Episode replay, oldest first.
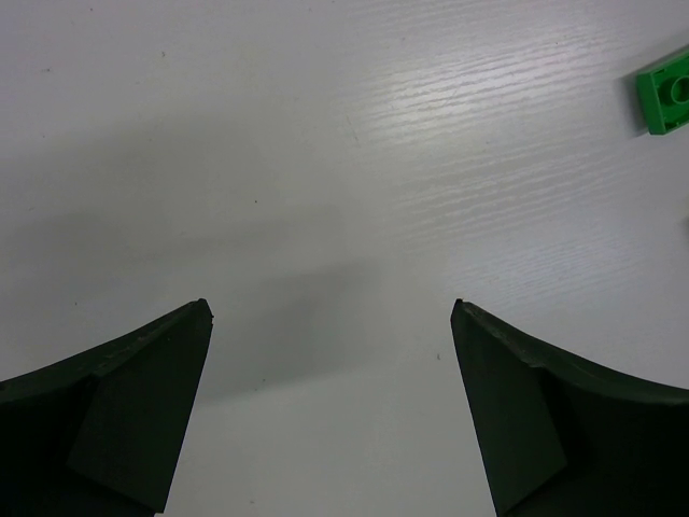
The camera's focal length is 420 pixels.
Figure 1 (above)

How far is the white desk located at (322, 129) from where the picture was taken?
approximately 0.202 m
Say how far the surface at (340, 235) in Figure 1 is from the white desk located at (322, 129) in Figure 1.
approximately 0.053 m
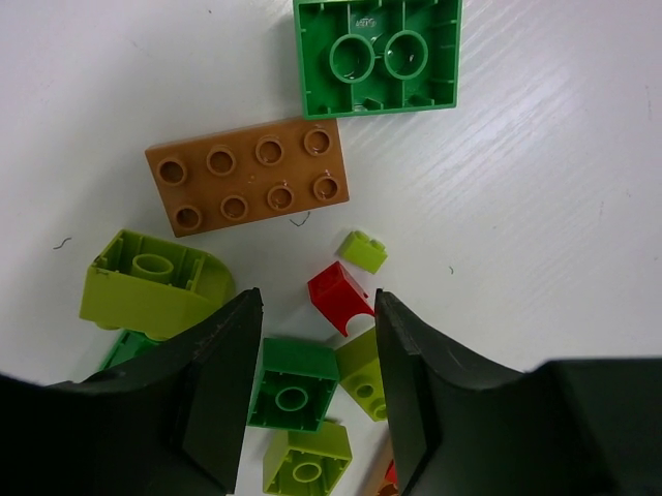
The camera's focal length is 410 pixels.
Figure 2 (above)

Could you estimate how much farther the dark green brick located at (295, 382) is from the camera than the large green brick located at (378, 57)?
approximately 0.045 m
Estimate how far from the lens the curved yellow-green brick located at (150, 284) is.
approximately 0.125 m
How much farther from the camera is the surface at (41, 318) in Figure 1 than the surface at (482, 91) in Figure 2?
0.069 m
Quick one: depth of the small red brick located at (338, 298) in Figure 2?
approximately 0.157 m
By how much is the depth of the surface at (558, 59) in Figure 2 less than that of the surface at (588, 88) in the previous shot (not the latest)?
0.062 m
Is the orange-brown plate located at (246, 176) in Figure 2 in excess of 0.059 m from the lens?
yep
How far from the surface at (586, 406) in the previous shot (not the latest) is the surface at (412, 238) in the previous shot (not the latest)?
approximately 0.158 m
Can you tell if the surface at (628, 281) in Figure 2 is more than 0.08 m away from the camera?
yep
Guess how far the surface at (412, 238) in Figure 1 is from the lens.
approximately 0.221 m
